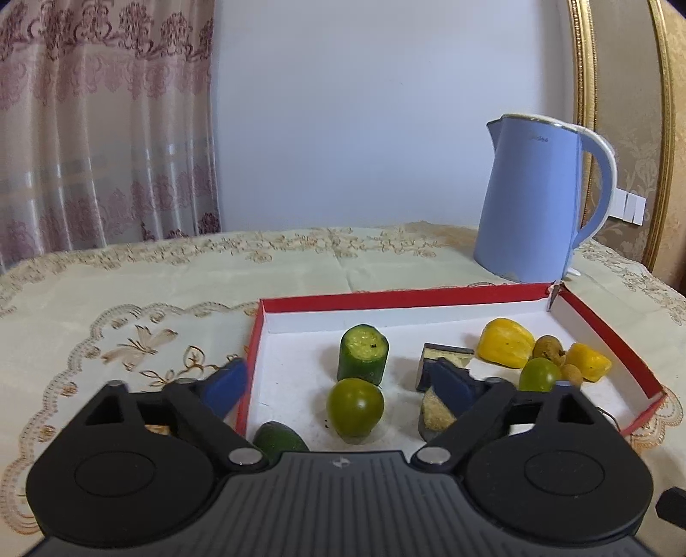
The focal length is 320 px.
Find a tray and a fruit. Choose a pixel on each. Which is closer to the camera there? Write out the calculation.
Tray: pixel (296, 333), depth ≈ 28.2 cm
Fruit: pixel (356, 401), depth ≈ 17.5 cm
Depths: 17.5 < 28.2
Answer: fruit
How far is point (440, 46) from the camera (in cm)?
74.9
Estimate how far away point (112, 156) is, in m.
0.702
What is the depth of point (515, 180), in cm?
36.6
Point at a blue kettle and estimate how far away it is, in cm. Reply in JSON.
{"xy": [527, 238], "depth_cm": 37.7}
